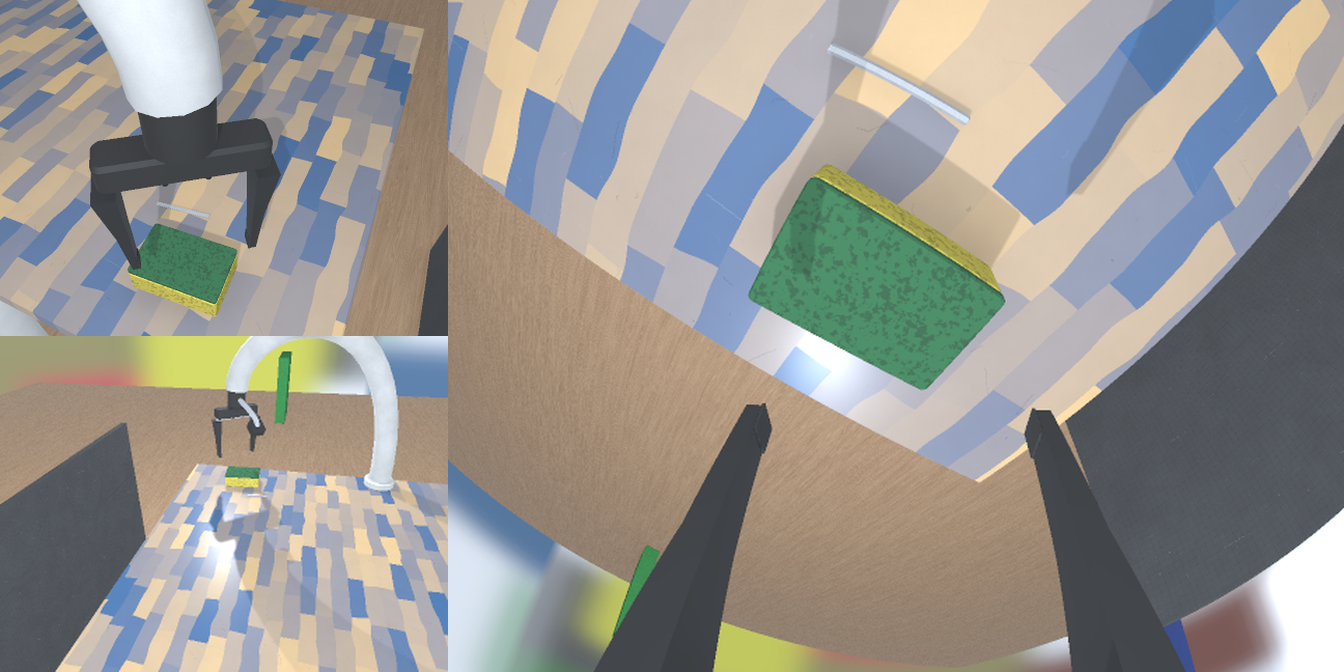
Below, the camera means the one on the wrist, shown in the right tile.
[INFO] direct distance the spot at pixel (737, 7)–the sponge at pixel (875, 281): 160 mm
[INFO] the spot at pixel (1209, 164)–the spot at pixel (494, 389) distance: 2686 mm
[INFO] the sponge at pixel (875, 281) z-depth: 185 mm
